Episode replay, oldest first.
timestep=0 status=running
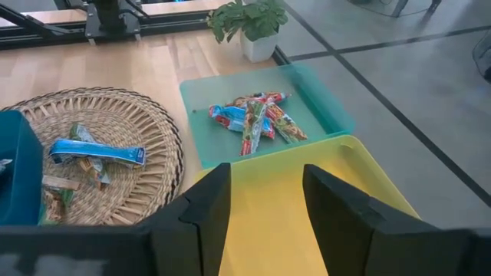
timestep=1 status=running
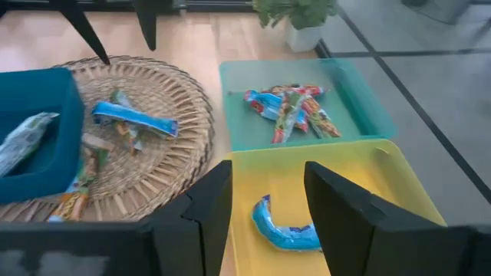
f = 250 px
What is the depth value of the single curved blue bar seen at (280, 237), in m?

0.30

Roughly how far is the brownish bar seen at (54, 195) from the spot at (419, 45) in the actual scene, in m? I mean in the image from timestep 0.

3.11

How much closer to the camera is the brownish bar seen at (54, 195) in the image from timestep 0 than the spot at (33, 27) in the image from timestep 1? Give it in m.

0.23

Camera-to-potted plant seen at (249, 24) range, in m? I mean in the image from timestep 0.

0.52

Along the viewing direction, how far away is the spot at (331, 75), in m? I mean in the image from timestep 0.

2.02

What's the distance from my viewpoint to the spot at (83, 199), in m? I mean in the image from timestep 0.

0.35

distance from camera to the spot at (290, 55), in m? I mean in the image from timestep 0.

2.19

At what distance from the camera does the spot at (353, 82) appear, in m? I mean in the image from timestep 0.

1.99

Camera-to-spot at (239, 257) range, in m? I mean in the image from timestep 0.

0.32

